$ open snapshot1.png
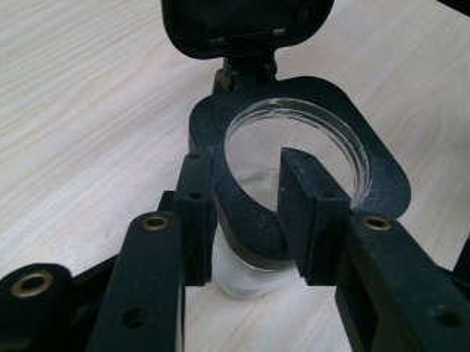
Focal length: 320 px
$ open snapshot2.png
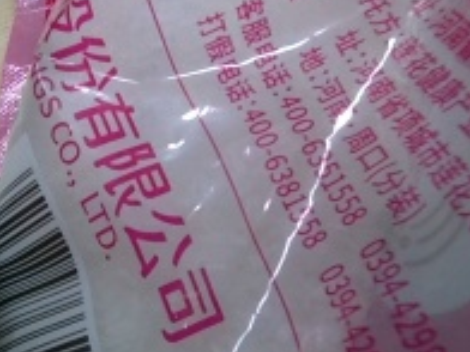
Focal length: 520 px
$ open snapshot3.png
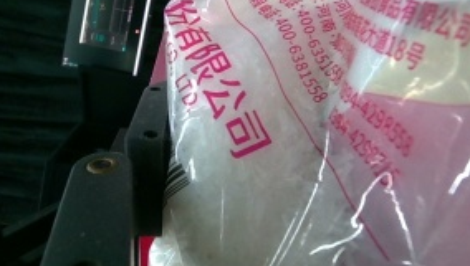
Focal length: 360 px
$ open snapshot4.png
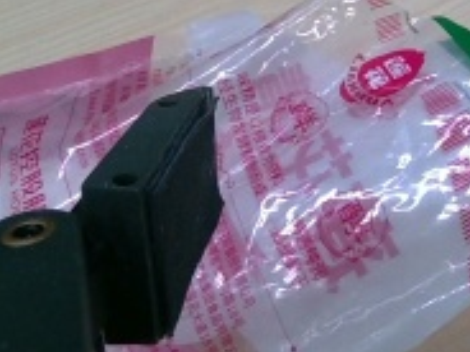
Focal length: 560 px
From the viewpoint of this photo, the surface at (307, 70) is 18 cm away.
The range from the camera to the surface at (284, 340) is 15 cm.
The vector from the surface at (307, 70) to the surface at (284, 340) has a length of 8 cm.
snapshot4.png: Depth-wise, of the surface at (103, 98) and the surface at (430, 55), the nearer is the surface at (430, 55).
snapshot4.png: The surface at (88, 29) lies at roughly 28 cm from the camera.
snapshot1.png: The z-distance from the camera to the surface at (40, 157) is 20 cm.
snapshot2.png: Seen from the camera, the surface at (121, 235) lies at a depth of 6 cm.
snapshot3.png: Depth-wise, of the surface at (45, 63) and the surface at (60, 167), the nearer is the surface at (60, 167).
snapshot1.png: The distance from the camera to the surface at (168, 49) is 26 cm.
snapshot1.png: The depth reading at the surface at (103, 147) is 21 cm.
